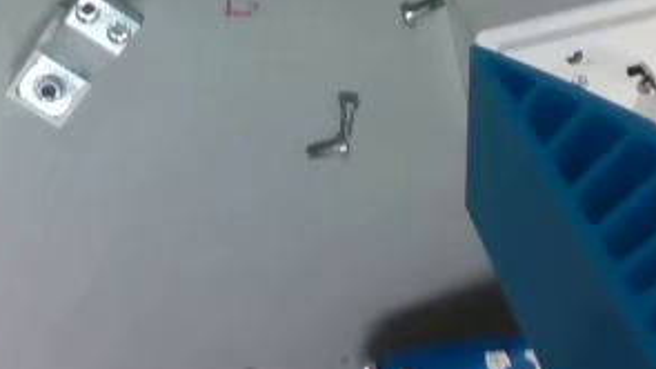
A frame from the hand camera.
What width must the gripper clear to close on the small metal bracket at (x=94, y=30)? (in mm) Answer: Close to 22 mm.
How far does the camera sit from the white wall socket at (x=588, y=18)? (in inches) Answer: I'd estimate 16.3 in.
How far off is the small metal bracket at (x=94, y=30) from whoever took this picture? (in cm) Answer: The depth is 43.0 cm.
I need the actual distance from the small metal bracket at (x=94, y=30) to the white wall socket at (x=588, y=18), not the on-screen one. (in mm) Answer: roughly 153 mm
